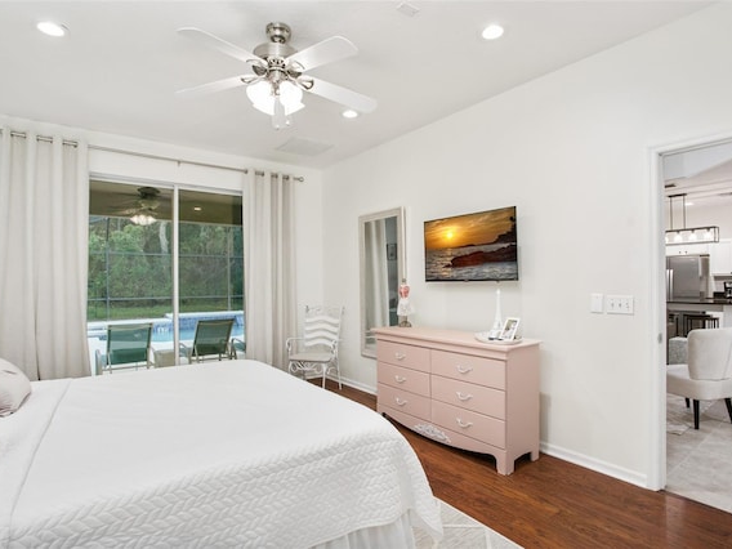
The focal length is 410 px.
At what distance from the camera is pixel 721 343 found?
318 centimetres

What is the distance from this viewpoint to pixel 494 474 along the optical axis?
2.69 m

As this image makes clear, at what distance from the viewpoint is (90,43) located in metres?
2.61

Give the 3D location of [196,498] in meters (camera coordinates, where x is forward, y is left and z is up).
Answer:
(1.35, 0.54, -0.72)

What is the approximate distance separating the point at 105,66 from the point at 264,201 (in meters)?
2.23

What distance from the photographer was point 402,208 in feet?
13.9

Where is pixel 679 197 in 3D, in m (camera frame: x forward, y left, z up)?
(6.85, -5.33, 1.30)

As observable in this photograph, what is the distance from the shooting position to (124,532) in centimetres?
123

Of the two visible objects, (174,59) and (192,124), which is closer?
(174,59)

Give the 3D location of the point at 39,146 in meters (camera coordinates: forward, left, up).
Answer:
(3.83, 2.93, 1.15)

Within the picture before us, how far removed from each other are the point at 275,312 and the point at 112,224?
1.90 m

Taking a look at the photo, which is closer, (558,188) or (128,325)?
(558,188)

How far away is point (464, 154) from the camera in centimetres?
359

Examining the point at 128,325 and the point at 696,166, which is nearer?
the point at 696,166

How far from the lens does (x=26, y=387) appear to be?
2286 mm

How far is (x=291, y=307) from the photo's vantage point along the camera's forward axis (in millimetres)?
5129

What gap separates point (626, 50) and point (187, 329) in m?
4.65

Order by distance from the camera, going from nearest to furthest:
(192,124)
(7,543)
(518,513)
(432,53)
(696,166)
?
1. (7,543)
2. (518,513)
3. (432,53)
4. (696,166)
5. (192,124)

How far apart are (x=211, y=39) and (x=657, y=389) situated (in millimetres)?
3096

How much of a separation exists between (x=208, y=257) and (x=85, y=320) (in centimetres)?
133

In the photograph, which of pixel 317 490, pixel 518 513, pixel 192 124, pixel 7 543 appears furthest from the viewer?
pixel 192 124

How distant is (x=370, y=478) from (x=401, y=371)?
185 cm

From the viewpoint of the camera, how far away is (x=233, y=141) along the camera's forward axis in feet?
14.6
